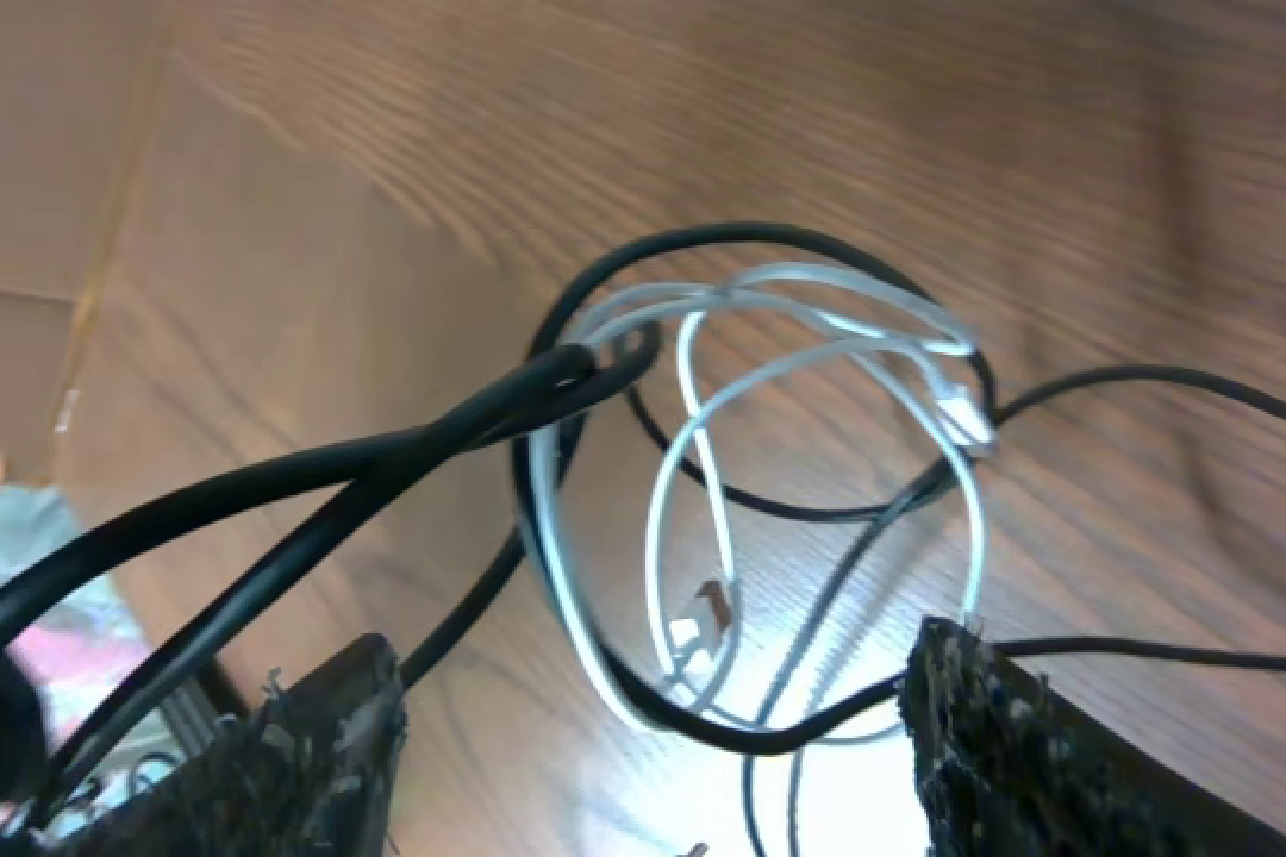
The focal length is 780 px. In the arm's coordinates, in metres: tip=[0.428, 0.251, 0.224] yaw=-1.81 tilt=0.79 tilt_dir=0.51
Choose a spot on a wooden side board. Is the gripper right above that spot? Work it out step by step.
Wooden side board: at (1110, 163)
Where the gripper would land: (987, 582)
Error right in the picture ~ 0.048 m
Error up in the picture ~ 0.145 m
Picture right, in the arm's axes = (cos(yaw), sin(yaw)) = (cos(-1.81), sin(-1.81)) = (-0.237, -0.972)
Picture up, in the arm's axes = (-sin(yaw), cos(yaw)) = (0.972, -0.237)
Move = error right * picture right + error up * picture up = 0.048 * (-0.237, -0.972) + 0.145 * (0.972, -0.237) = (0.130, -0.081) m
Goal = tip + move = (0.428, 0.251) + (0.130, -0.081) = (0.558, 0.170) m
Length of the move = sqrt(0.130**2 + (-0.081)**2) = 0.153 m
Lined up (within 0.02 m)? 0.153 >= 0.02, so no
